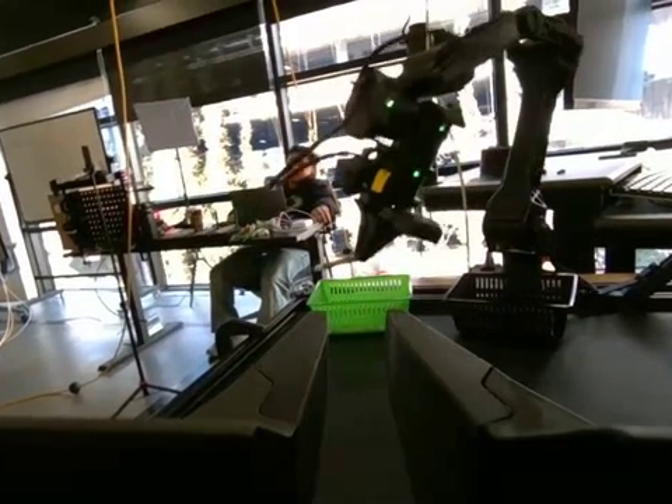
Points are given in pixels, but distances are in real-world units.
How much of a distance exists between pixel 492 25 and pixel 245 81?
310.7cm

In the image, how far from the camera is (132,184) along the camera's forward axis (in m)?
2.21

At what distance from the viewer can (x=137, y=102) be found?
352.5 cm

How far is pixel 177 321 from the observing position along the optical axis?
3295 mm

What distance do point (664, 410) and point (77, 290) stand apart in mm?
4096

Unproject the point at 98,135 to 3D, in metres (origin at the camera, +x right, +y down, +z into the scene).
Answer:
(-1.813, -0.893, 3.323)

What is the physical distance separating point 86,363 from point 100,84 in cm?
219.9

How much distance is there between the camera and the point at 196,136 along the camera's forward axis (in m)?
3.29

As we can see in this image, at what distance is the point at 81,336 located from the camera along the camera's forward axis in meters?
3.25

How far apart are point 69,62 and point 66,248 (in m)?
1.97

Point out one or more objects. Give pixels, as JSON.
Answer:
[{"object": "windows", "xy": [312, 133]}]

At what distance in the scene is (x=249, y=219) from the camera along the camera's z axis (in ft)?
7.49

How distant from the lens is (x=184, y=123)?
128.86 inches

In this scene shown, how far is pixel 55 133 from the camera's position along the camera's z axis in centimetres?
336.6

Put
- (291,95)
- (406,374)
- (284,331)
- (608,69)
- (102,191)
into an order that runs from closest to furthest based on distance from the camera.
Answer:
(406,374) < (284,331) < (608,69) < (102,191) < (291,95)

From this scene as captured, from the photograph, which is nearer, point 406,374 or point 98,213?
point 406,374

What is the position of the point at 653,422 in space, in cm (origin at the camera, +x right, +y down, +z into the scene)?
(27.7, 14.9, 41.3)

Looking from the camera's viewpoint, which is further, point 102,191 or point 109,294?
point 109,294
